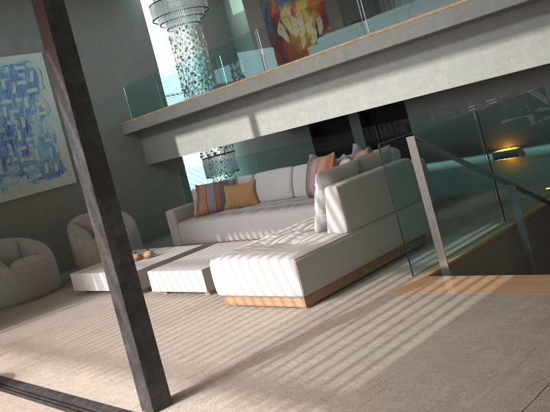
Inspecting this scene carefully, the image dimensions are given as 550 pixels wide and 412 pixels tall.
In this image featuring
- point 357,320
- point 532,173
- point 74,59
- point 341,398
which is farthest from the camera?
point 532,173

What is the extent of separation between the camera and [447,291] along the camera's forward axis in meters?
4.38

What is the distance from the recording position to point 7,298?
8176 mm

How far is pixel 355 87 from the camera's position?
25.1 feet

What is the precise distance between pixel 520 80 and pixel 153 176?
5.98 metres

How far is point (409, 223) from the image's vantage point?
4948mm

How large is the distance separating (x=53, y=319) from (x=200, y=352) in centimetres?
289

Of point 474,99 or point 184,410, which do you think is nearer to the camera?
point 184,410

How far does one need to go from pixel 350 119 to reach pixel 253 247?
16.5 feet

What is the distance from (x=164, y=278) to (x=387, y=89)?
10.3ft

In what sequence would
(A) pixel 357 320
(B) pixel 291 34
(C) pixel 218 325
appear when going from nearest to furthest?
(A) pixel 357 320
(C) pixel 218 325
(B) pixel 291 34

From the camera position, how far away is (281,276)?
4.85 meters

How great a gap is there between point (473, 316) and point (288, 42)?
507cm

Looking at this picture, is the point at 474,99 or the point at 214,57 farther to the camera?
the point at 214,57

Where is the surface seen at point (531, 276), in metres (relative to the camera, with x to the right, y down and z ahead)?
(1.57, 0.42, 4.24)

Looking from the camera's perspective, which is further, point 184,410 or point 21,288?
point 21,288

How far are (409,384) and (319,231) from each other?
7.45 ft

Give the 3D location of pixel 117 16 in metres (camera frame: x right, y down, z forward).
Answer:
(-2.62, -3.15, 11.00)

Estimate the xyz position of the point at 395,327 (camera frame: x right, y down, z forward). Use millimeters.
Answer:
(689, 690, 3985)

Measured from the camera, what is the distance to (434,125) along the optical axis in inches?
208

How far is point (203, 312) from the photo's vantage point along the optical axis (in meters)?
5.49

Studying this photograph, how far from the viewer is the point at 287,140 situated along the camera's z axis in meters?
11.1

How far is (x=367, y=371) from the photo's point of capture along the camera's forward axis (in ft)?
11.4
